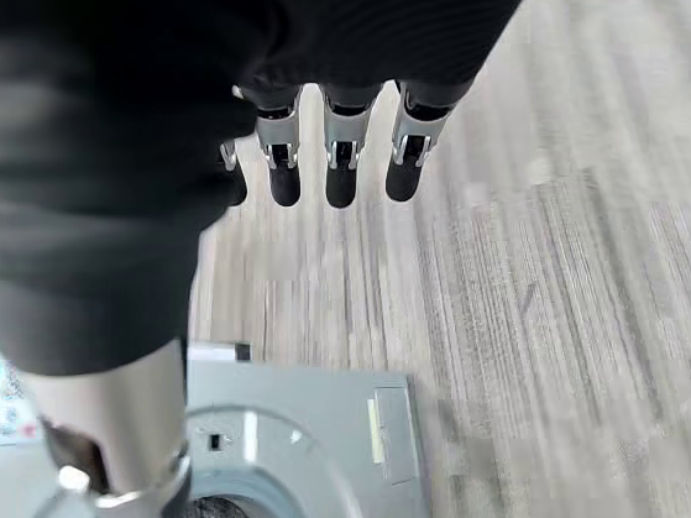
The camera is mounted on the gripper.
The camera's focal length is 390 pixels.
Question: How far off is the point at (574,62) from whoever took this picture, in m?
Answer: 0.725 m from the camera.

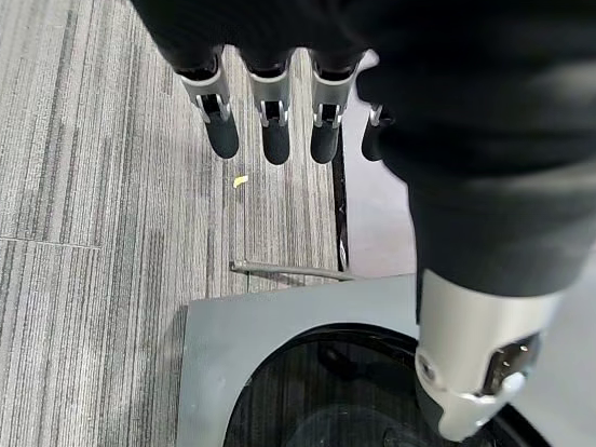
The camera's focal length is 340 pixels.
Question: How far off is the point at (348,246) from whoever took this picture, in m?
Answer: 1.058 m from the camera.

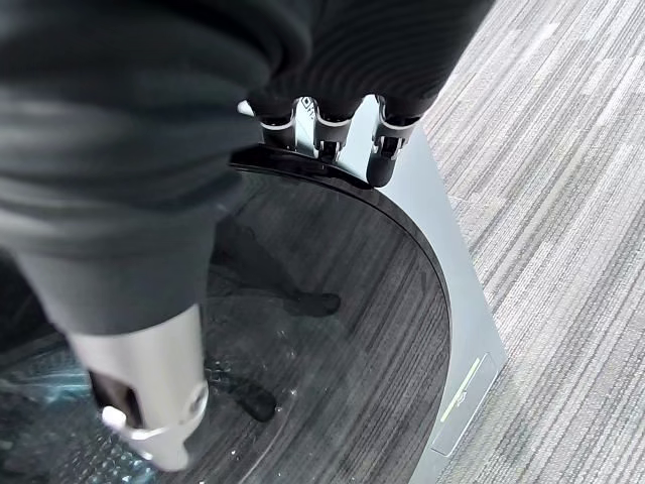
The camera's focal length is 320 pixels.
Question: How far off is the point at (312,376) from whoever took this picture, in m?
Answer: 0.249 m from the camera.

